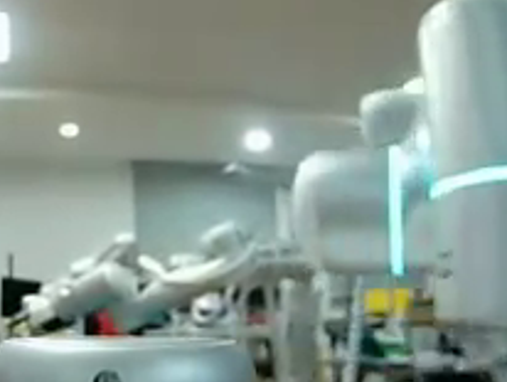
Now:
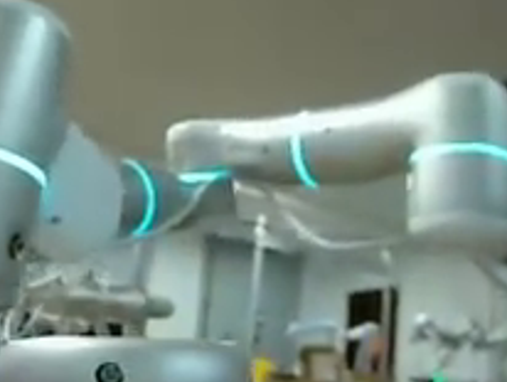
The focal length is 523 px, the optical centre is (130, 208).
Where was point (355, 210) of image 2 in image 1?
hidden
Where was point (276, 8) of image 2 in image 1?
out of view
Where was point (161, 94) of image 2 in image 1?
[268, 45]
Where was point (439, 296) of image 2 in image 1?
out of view
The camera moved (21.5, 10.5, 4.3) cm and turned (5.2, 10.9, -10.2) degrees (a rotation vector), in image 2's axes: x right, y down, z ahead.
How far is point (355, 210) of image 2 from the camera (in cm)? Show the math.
Same point in image 1: hidden, so can't triangulate
Estimated depth ≈ 438.8 cm
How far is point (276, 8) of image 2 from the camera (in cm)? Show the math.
Same point in image 1: out of view, so can't triangulate
Estimated depth ≈ 237.4 cm
